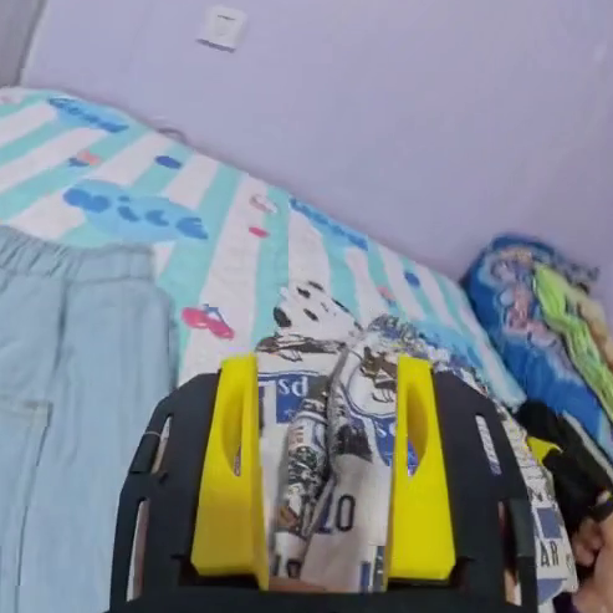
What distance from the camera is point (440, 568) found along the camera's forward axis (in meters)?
0.053

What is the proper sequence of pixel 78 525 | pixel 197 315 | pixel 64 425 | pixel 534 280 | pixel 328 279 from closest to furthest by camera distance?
pixel 78 525
pixel 64 425
pixel 197 315
pixel 328 279
pixel 534 280

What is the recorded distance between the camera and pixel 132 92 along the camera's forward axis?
2.524 feet

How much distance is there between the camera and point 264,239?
0.651m

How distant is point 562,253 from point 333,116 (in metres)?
0.981

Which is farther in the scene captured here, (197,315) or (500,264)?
(500,264)

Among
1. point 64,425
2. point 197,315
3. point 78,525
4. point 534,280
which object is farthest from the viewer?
point 534,280

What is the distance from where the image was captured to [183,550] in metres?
0.059

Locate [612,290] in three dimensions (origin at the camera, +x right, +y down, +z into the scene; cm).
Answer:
(123.1, -11.4, 109.8)

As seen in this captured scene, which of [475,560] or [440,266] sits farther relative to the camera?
[440,266]

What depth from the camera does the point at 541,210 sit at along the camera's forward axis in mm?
1031

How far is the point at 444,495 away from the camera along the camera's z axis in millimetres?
68

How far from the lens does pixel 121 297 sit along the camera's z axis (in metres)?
0.257

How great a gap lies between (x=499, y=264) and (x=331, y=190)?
0.571 m

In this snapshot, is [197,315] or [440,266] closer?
[197,315]

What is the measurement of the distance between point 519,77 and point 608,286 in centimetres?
90.8

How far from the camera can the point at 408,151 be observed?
912 mm

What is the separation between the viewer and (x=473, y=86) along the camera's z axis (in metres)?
0.819

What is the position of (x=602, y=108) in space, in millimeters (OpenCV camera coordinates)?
(963, -716, 826)

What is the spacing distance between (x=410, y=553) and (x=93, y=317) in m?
0.258

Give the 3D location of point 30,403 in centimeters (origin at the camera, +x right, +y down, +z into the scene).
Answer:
(-17.5, 5.3, 17.7)

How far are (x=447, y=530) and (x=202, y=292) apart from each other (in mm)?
426

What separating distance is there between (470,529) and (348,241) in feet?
2.795
